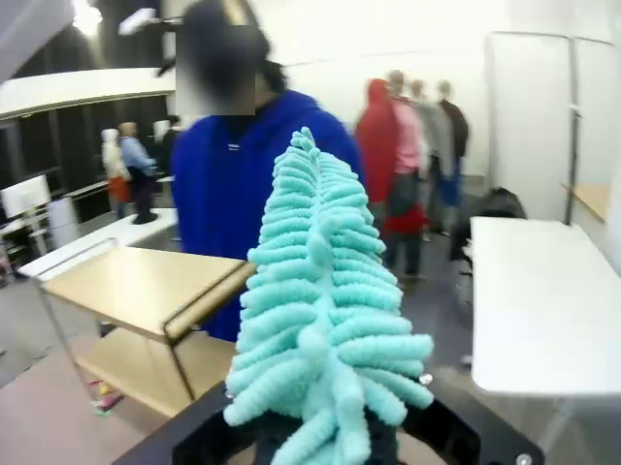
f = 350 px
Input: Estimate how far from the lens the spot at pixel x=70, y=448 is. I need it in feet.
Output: 1.7 feet
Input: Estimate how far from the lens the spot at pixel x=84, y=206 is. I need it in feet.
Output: 19.5 feet
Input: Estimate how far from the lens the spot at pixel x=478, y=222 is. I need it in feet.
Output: 4.9 feet
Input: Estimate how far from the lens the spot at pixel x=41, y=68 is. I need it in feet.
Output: 13.8 feet
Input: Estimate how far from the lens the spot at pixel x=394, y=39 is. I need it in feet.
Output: 14.7 feet
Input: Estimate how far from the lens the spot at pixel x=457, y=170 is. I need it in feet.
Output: 10.4 feet
